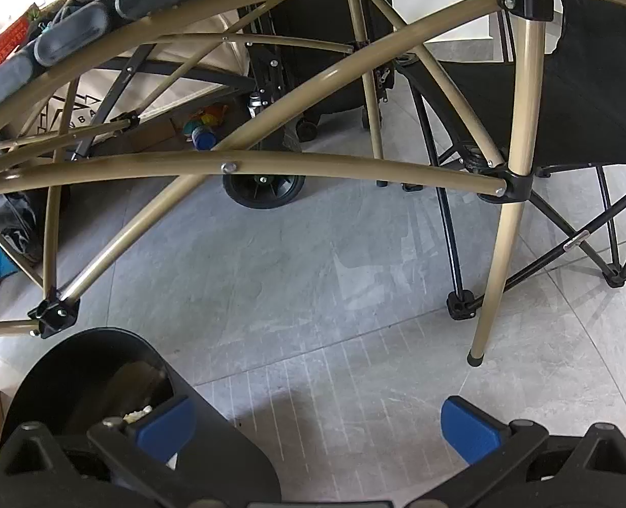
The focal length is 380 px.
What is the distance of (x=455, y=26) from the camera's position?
182mm

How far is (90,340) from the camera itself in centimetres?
30.1

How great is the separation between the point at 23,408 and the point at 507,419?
0.57 m

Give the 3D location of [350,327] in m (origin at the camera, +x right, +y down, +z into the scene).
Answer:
(0.057, 0.112, 0.566)

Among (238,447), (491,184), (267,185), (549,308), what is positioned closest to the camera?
(491,184)

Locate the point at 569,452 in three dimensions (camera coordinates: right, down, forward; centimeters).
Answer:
(6.2, 4.5, 6.6)

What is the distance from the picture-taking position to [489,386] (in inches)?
17.91

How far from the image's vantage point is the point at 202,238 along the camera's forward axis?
782 millimetres

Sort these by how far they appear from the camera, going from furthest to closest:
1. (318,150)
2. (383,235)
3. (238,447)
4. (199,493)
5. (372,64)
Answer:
(318,150)
(383,235)
(238,447)
(372,64)
(199,493)

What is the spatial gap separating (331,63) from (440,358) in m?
0.57

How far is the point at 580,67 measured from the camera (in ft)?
1.45

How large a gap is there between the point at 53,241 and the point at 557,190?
2.876 ft

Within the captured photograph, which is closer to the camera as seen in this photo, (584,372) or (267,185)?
(584,372)

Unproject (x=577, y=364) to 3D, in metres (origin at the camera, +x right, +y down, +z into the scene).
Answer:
(0.392, 0.149, 0.440)

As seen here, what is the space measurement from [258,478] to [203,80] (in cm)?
64.4

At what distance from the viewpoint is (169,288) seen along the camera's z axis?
2.313 ft

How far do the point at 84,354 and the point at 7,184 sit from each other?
0.20 metres

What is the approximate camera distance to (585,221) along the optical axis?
0.62 m

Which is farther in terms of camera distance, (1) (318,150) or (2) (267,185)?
(1) (318,150)

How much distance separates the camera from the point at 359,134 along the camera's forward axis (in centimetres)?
93.2

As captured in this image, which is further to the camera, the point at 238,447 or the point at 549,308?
the point at 549,308

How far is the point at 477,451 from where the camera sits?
0.09 metres

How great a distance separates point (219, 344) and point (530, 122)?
536 millimetres
